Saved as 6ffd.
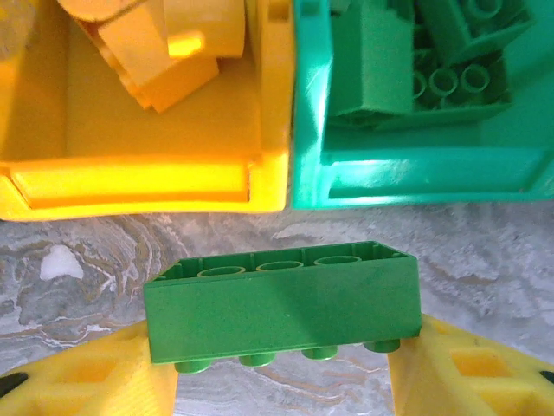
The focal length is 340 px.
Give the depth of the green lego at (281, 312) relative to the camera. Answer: 7.6 centimetres
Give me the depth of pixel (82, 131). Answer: 17.1 centimetres
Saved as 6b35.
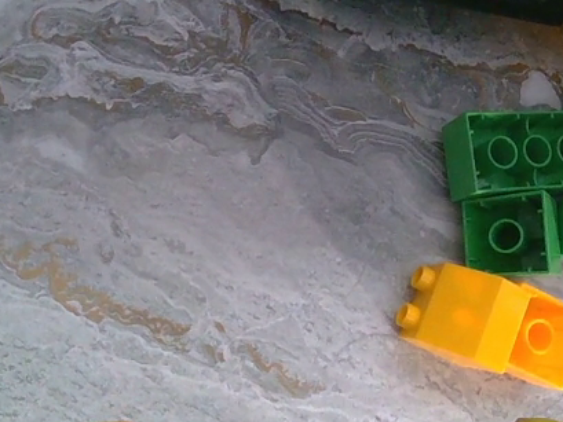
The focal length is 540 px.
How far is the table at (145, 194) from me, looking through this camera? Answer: 19.8 centimetres
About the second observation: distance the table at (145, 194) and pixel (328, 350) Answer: 8.8 centimetres
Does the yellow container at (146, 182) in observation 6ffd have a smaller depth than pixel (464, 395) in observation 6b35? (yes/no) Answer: Yes
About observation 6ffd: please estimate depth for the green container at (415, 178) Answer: 13.5 centimetres
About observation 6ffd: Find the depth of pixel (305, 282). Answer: 7.7 centimetres
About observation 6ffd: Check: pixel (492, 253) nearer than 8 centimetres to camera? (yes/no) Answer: No
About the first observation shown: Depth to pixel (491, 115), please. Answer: 16.9 centimetres
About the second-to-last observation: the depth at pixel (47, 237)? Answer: 17.1 centimetres
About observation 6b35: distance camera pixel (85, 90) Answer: 20.1 centimetres
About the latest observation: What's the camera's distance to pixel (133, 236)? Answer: 19.5 centimetres
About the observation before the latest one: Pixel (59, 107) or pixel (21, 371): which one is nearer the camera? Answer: Pixel (21, 371)
